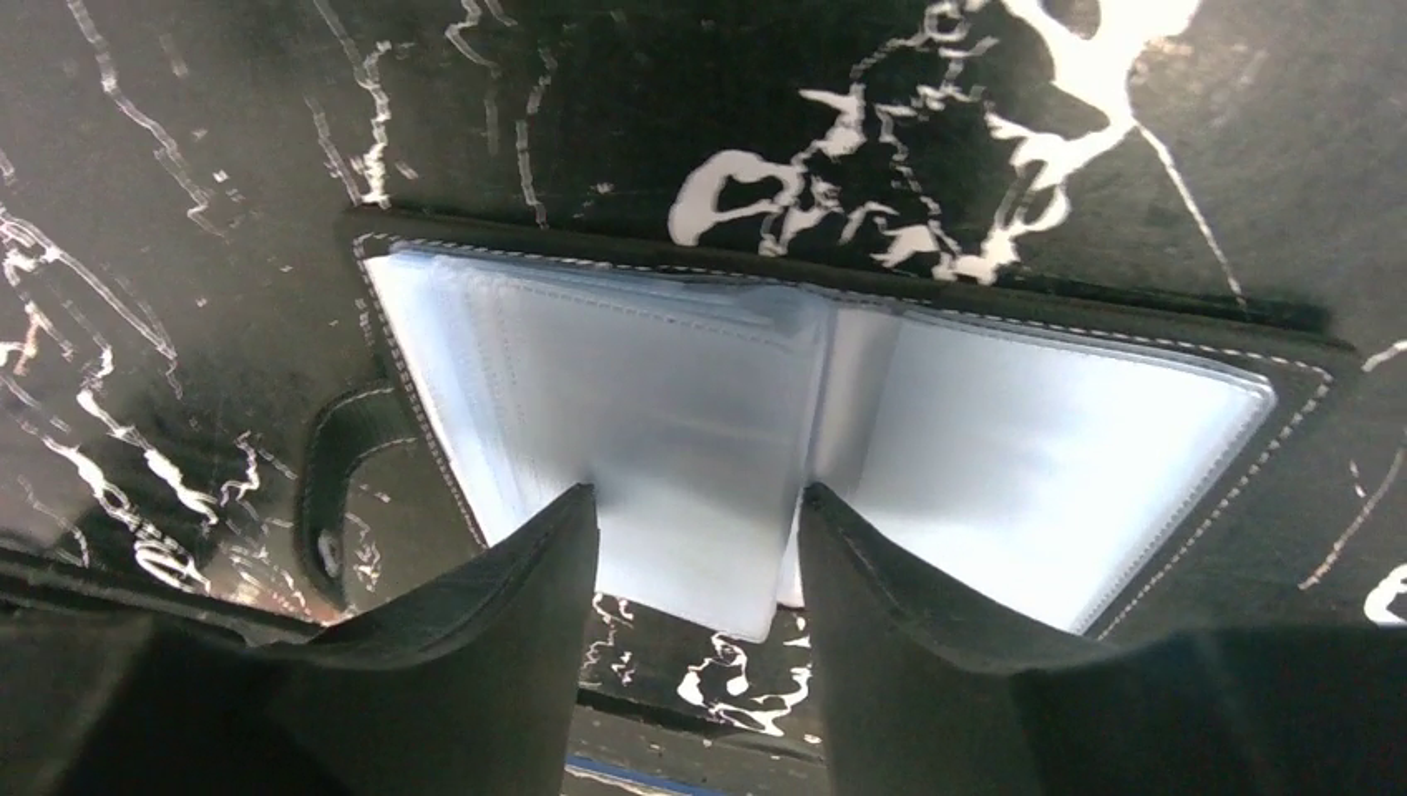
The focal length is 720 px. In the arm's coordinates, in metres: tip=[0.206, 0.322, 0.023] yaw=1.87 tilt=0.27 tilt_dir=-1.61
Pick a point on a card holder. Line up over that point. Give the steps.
Card holder: pixel (1022, 446)
Going straight down, the gripper lands at: (695, 497)
Gap right in the picture ≈ 0.057 m
Gap up in the picture ≈ 0.031 m
Picture right, in the arm's axes = (cos(yaw), sin(yaw)) = (cos(1.87), sin(1.87)) = (-0.295, 0.956)
Picture up, in the arm's axes = (-sin(yaw), cos(yaw)) = (-0.956, -0.295)
Move = gap right × picture right + gap up × picture up = 0.057 × (-0.295, 0.956) + 0.031 × (-0.956, -0.295) = (-0.046, 0.045) m
New position = tip + move = (0.206, 0.322) + (-0.046, 0.045) = (0.160, 0.367) m
Distance to move = √((-0.046)² + 0.045²) = 0.064 m
Lined up to begin with (within 0.02 m)? 0.064 ≥ 0.02, so no
